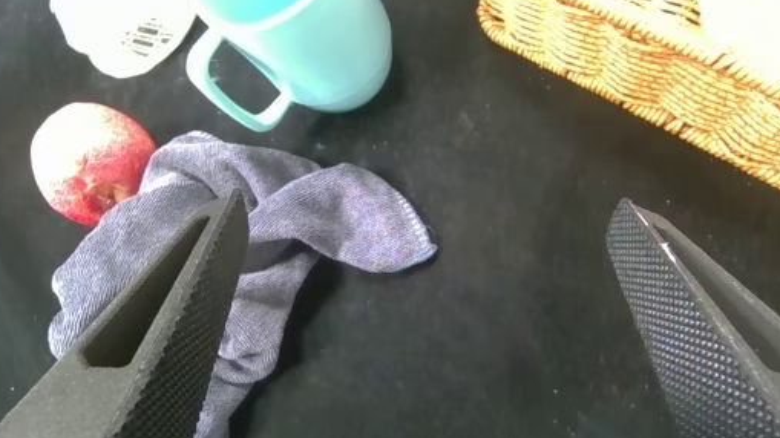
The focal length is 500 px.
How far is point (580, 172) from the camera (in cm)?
25.0
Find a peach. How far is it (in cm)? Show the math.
Position in the image: (92, 163)
Endpoints: (42, 194), (135, 121)
Apparent size = √((135 - 42)² + (194 - 121)²) = 118 px
Real size ≈ 6.6 cm
Distance = focal length × real size / apparent size = 500 × 6.6 / 118 = 28.0 cm
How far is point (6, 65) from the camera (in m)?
0.404
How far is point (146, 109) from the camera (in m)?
0.347
